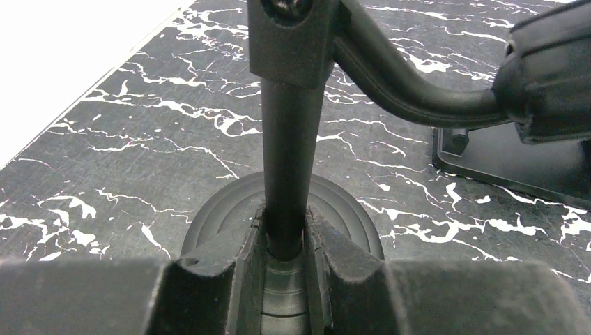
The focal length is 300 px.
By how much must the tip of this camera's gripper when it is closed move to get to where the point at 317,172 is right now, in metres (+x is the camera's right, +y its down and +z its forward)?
(0.022, -0.016, 0.066)

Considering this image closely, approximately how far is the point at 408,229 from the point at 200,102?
192mm

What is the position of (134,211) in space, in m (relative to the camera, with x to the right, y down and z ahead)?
(-0.099, 0.026, 0.190)

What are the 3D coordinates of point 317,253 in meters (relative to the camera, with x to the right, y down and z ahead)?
(0.008, 0.025, 0.089)

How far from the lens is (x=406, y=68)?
69mm

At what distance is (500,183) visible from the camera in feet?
0.698

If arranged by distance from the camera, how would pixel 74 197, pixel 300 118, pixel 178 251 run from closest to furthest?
pixel 300 118 < pixel 178 251 < pixel 74 197

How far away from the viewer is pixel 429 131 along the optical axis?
0.247 metres

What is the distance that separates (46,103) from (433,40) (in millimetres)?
389

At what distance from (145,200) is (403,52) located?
291 millimetres

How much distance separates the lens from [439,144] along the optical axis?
0.739 feet

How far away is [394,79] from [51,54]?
0.305m

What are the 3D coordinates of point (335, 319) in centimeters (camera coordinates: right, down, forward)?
(0.9, 3.1, 6.2)

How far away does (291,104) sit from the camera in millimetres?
79

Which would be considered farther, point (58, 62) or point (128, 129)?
point (58, 62)

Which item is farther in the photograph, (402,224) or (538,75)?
(402,224)

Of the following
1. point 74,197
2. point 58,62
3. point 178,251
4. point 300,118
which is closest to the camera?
point 300,118

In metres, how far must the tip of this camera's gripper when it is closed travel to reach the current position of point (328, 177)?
0.071

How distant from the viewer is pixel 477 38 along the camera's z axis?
0.350 metres

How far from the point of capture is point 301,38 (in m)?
0.064

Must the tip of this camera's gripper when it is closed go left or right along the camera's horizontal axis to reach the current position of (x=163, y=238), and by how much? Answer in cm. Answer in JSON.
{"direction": "left", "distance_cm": 7.3}

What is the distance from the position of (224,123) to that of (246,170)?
2.10 inches

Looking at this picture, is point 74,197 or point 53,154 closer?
point 74,197

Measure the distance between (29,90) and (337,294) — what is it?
0.293 metres

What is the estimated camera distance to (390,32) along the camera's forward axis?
35.0cm

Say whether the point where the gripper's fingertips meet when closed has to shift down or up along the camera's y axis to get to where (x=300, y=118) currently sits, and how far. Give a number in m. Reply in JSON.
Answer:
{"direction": "up", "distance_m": 0.032}

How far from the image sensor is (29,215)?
185 millimetres
